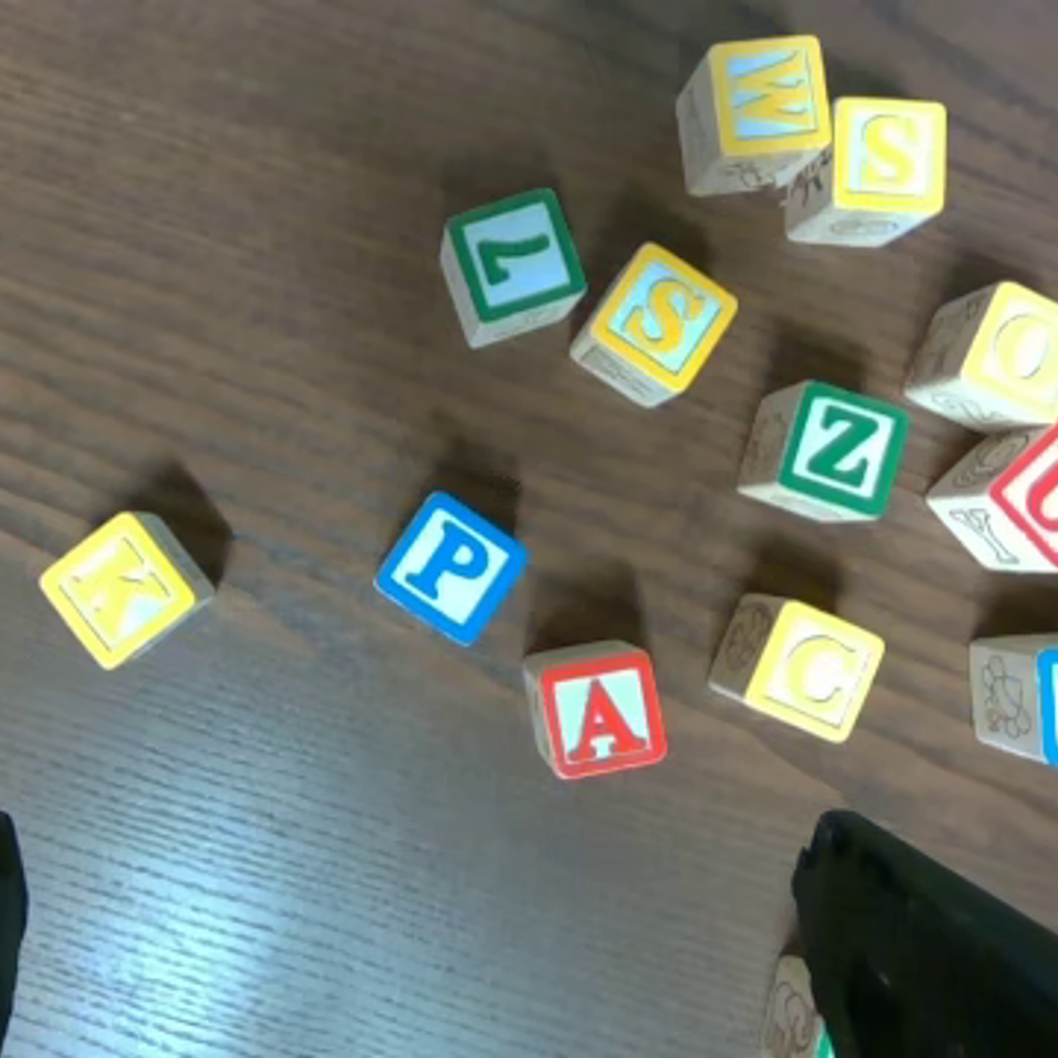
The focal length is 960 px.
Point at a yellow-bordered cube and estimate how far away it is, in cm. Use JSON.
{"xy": [124, 586], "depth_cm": 24.4}
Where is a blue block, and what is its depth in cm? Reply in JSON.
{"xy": [459, 559], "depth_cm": 24.6}
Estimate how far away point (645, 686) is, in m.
0.247
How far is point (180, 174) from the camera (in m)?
0.276
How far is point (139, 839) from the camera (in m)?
0.273
